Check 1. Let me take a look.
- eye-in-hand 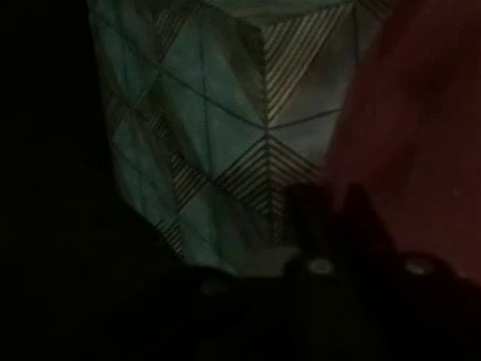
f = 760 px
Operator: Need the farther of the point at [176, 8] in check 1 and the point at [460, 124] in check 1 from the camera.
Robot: the point at [176, 8] in check 1
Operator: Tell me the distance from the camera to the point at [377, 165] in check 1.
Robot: 172 millimeters
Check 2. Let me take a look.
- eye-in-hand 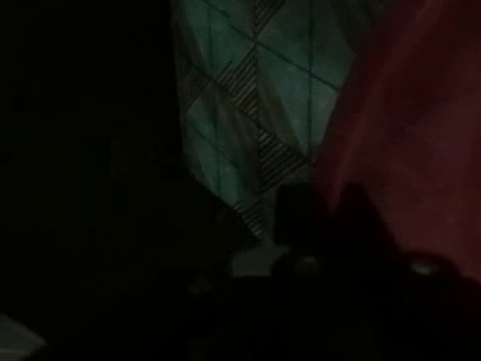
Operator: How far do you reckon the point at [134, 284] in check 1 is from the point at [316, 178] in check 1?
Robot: 189 millimeters
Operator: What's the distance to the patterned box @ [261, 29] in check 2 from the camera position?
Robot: 222 millimeters
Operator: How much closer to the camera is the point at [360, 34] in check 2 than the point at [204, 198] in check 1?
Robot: 51 millimeters
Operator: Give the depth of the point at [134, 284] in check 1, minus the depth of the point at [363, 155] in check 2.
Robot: 202 millimeters
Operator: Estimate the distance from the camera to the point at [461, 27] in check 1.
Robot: 168 millimeters
